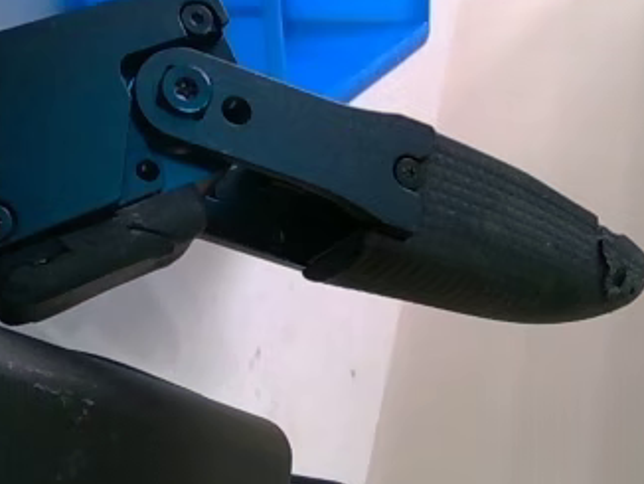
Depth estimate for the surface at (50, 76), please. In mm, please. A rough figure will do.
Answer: 75 millimeters, roughly.
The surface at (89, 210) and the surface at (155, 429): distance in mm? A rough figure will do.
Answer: The distance is about 22 millimeters.
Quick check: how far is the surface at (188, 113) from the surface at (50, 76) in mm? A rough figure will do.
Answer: That's roughly 14 millimeters.
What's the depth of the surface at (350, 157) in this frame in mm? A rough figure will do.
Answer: Approximately 85 millimeters.
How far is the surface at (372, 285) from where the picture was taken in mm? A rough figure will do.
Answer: Approximately 93 millimeters.
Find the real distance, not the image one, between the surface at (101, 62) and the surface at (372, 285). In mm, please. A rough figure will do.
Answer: About 40 millimeters, straight-line.
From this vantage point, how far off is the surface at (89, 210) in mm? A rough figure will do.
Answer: It's 76 millimeters away.
